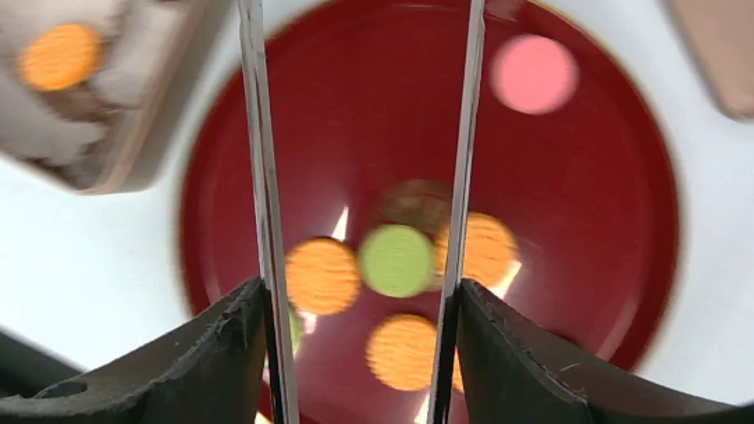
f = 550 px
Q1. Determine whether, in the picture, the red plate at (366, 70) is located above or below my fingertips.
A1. above

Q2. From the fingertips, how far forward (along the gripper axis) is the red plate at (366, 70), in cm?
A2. 20.4 cm

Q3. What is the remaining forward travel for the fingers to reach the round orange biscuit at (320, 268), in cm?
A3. 11.1 cm

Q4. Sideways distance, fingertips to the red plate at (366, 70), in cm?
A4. right 0.2 cm

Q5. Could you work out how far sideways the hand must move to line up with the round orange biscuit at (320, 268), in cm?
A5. left 2.6 cm

